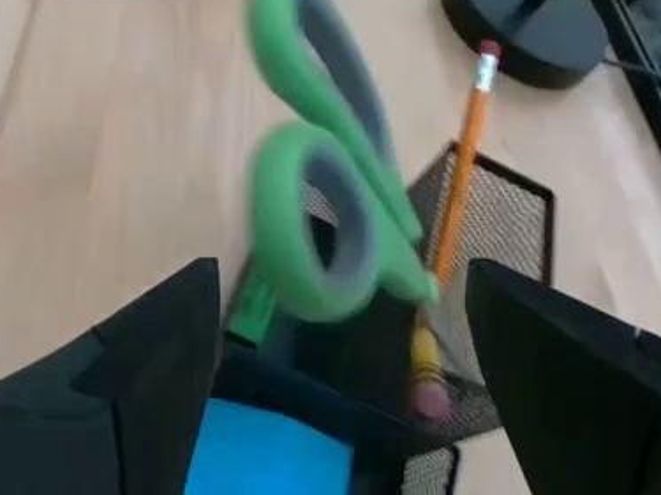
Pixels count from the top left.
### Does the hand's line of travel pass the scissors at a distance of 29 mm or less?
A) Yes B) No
A

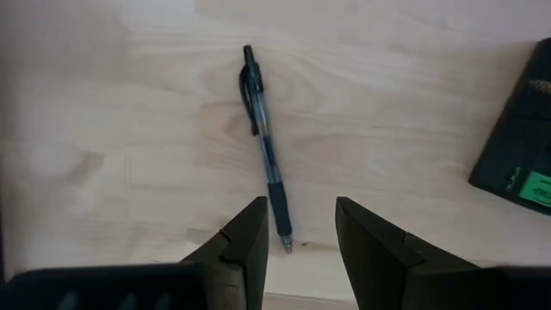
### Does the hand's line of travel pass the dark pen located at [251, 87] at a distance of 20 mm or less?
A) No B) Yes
A

